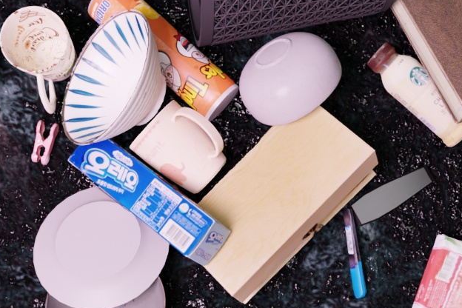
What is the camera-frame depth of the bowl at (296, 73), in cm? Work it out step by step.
Edge pixels: (246, 109), (331, 47)
Real size across the line of sight ≈ 13.3 cm
Apparent size = √((331 − 246)² + (109 − 47)²) = 105 px
Focal length ≈ 680 px
Distance from the camera = focal length × real size ÷ apparent size = 680 × 13.3 ÷ 105 = 86.1 cm
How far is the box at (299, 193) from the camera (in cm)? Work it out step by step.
Edge pixels: (347, 127), (205, 270)
Real size across the line of sight ≈ 26.3 cm
Apparent size = √((347 − 205)² + (270 − 127)²) = 202 px
Distance from the camera = focal length × real size ÷ apparent size = 680 × 26.3 ÷ 202 = 88.5 cm
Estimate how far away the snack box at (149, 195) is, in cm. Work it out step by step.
Edge pixels: (80, 145), (217, 252)
Real size across the line of sight ≈ 21.5 cm
Apparent size = √((217 − 80)² + (252 − 145)²) = 174 px
Distance from the camera = focal length × real size ÷ apparent size = 680 × 21.5 ÷ 174 = 84.0 cm
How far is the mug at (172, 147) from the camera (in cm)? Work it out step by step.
Edge pixels: (151, 120), (217, 173)
Real size across the line of sight ≈ 10.9 cm
Apparent size = √((217 − 151)² + (173 − 120)²) = 85 px
Distance from the camera = focal length × real size ÷ apparent size = 680 × 10.9 ÷ 85 = 87.2 cm
